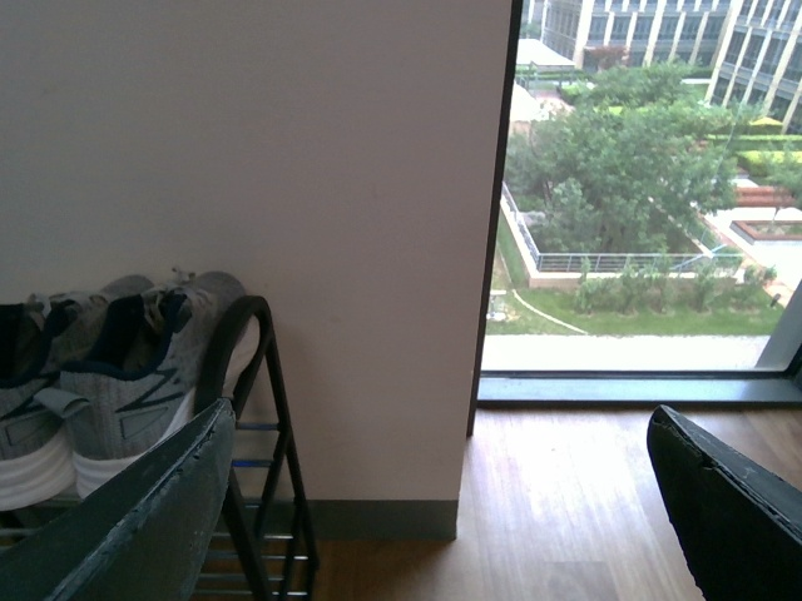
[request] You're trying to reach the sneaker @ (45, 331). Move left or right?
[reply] Left
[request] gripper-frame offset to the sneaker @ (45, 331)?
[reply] Left: 28.6 cm, down: 14.0 cm, forward: 24.7 cm
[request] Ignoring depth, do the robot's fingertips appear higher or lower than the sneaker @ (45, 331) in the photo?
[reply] Lower
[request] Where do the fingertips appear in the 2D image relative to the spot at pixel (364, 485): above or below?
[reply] Above
